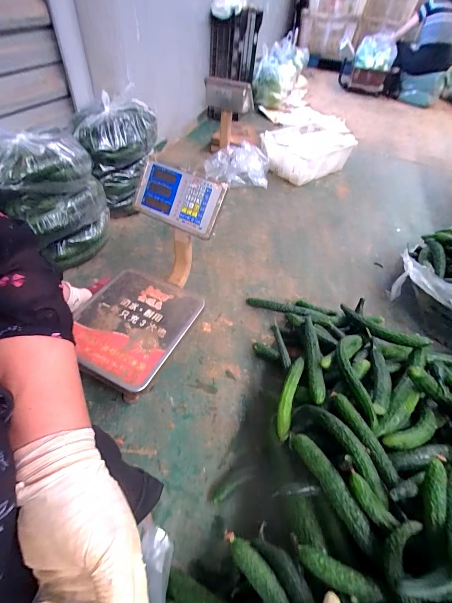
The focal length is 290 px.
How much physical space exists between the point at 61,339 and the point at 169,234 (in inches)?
40.28

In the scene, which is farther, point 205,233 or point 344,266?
point 344,266

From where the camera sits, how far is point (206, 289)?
1036mm

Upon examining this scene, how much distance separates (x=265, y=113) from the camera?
6.855 feet

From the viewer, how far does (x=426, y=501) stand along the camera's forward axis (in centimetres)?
45.6

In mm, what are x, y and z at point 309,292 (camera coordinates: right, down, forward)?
(302, -32, 1059)

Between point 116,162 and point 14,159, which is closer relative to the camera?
point 14,159

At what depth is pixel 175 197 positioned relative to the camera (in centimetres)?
75.6

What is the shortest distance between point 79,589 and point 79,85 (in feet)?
4.454

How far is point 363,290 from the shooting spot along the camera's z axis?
1102 millimetres

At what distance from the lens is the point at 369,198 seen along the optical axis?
1555mm

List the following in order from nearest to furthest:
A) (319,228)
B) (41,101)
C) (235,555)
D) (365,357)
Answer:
(235,555), (365,357), (41,101), (319,228)

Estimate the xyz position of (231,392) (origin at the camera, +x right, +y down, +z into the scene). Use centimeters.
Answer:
(1.5, 24.8, 79.2)

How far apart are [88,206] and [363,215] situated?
1.225 meters

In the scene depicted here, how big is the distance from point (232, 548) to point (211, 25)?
2.013 meters

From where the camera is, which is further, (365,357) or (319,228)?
(319,228)

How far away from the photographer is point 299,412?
637 millimetres

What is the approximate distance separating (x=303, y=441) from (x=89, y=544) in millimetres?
462

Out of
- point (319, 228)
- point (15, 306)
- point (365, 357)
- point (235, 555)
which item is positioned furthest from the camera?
point (319, 228)

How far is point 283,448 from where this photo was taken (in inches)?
24.81

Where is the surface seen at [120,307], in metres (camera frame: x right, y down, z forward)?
(-0.295, 0.017, 0.816)

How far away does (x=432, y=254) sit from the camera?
1.036m

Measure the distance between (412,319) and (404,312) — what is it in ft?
0.134
